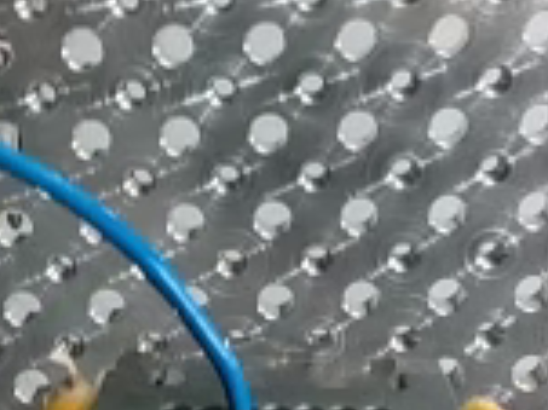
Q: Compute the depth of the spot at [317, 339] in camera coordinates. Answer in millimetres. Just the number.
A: 249
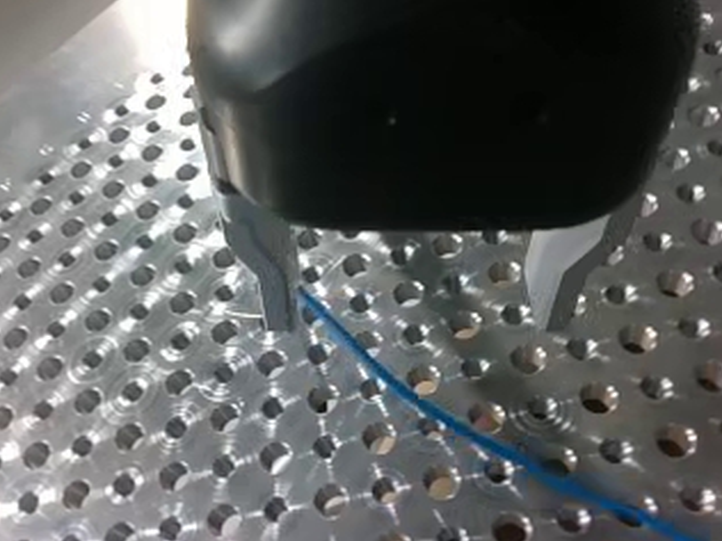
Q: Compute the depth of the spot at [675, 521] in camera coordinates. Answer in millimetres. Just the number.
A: 154
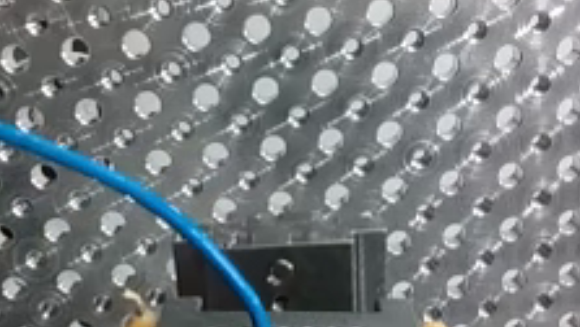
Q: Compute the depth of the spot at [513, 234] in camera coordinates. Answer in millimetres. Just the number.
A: 272
